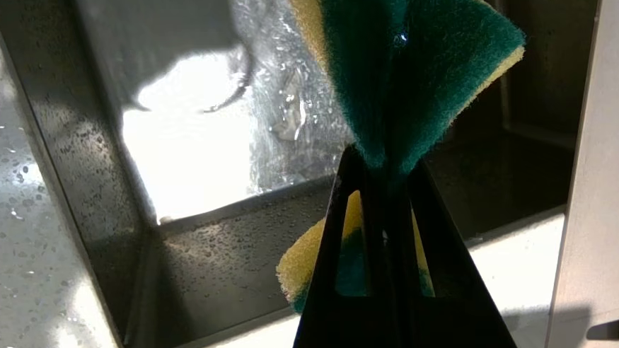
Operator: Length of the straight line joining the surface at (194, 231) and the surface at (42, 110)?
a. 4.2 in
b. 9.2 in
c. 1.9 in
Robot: b
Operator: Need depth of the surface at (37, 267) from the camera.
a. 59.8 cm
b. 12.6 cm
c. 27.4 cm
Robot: c
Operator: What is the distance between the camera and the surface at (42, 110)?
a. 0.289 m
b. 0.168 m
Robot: a
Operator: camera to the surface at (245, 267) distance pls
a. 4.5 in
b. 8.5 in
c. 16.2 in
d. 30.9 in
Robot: c
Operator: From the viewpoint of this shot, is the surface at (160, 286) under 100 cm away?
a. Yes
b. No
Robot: a
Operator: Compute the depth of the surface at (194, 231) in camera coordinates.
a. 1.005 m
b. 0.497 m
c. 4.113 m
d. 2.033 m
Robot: b
